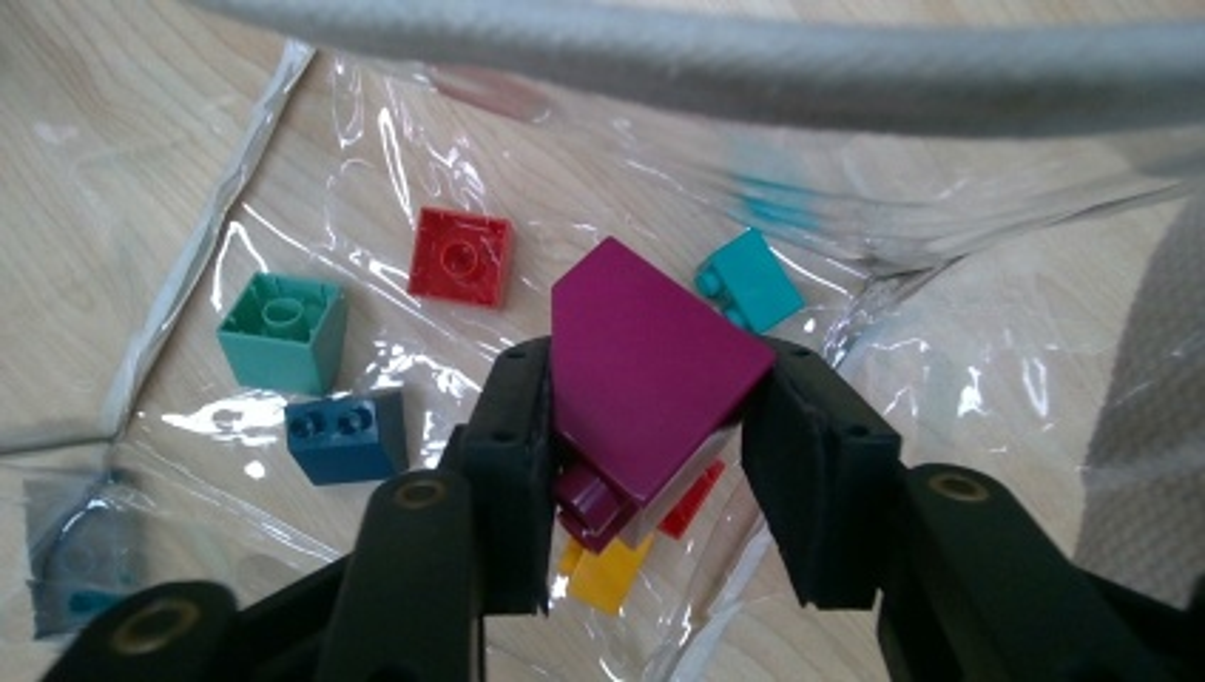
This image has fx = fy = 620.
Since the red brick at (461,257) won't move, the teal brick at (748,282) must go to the left in the image to meet it.
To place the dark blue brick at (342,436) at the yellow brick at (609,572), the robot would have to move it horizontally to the right in the image.
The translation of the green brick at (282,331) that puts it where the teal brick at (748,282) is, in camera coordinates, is 15.9 cm to the right, 1.6 cm up and 0.9 cm back.
